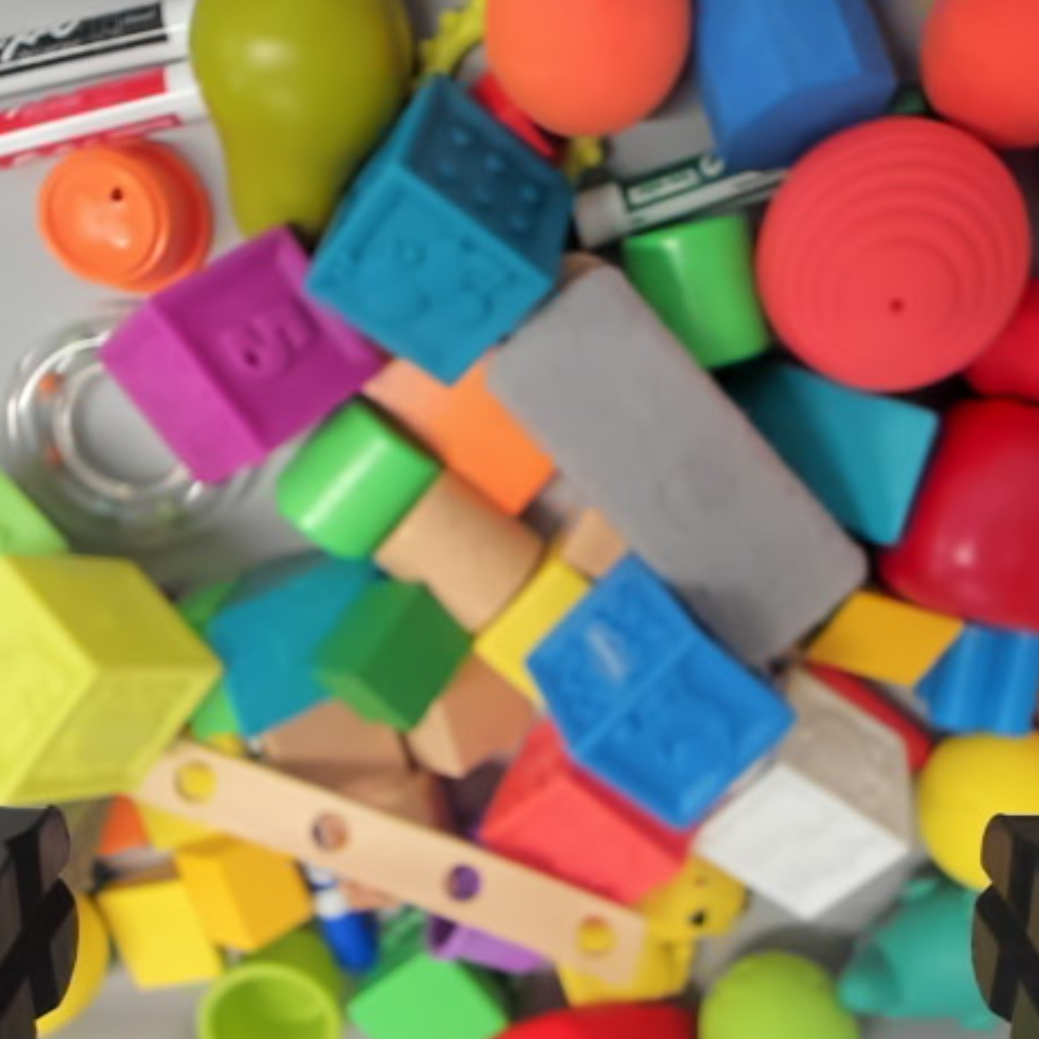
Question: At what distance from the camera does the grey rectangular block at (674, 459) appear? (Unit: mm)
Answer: 340

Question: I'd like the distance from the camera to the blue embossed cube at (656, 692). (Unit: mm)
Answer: 331

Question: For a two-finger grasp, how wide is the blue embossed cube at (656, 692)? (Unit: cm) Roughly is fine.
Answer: 7

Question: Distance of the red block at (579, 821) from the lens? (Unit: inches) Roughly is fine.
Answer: 15

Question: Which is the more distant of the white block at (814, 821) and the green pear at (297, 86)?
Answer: white block

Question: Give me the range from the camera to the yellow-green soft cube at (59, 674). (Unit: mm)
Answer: 333

